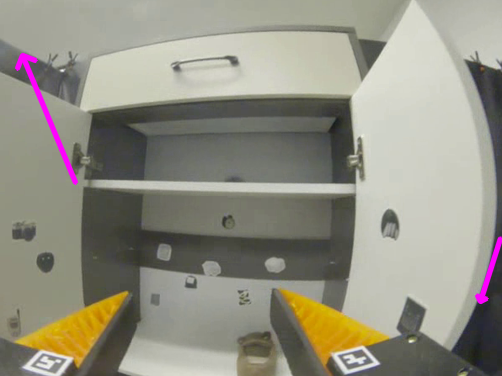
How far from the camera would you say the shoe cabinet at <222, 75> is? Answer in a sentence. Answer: The depth is 42.1 cm.
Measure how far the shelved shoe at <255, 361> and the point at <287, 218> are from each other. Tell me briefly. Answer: Best guess: 37.7 cm.
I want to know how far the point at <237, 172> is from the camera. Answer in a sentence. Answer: That's 65.8 cm.
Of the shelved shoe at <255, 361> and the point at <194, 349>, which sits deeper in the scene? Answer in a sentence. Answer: The point at <194, 349> is further.
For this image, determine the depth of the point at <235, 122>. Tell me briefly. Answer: Roughly 56.1 cm.
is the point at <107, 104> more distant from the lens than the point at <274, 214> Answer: No.
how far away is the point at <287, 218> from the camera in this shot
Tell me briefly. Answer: 64.9 cm.
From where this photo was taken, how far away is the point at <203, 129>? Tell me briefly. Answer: Maybe 62.5 cm.
